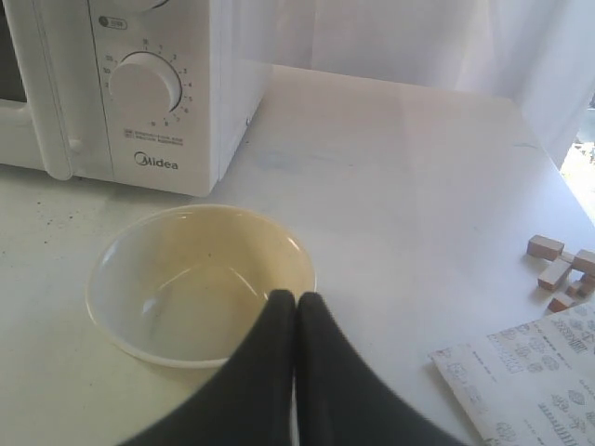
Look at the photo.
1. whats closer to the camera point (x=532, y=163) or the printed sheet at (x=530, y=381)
the printed sheet at (x=530, y=381)
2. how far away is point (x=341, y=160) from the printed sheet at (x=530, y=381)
28.2 centimetres
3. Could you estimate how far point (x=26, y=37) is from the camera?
31.2 centimetres
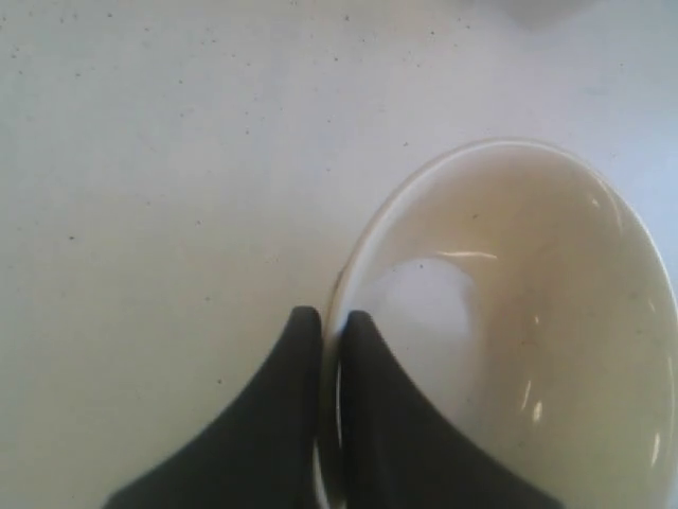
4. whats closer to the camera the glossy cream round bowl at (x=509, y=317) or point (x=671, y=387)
point (x=671, y=387)
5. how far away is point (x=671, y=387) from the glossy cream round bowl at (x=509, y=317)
5.5 centimetres
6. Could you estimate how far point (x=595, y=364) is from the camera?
18.6 centimetres
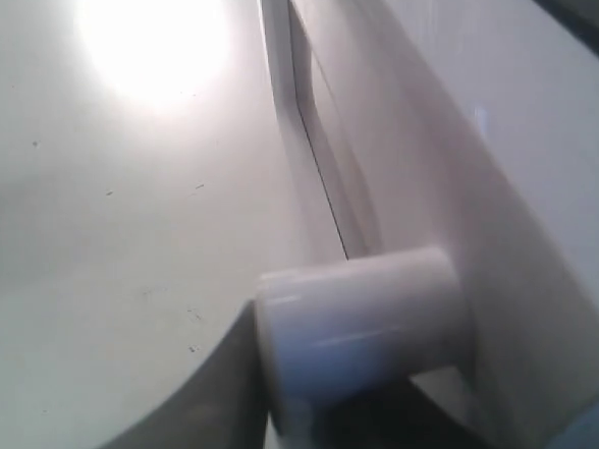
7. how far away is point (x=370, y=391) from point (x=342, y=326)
1.1 centimetres
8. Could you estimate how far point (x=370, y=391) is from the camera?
7.8 centimetres
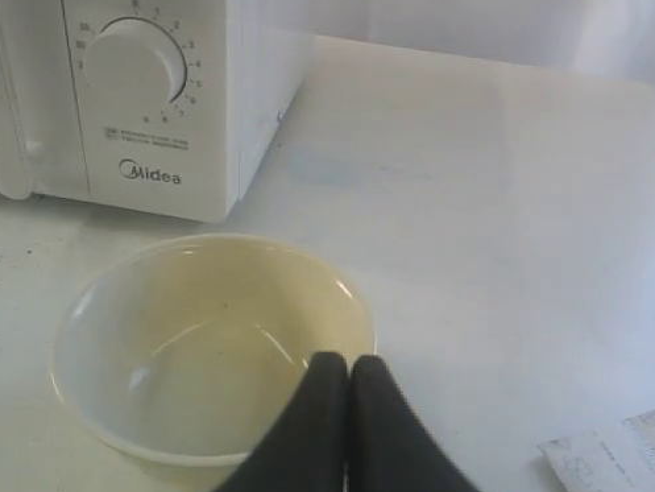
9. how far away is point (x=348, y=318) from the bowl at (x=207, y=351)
7.9 centimetres
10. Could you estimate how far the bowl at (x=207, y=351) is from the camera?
33.0 centimetres
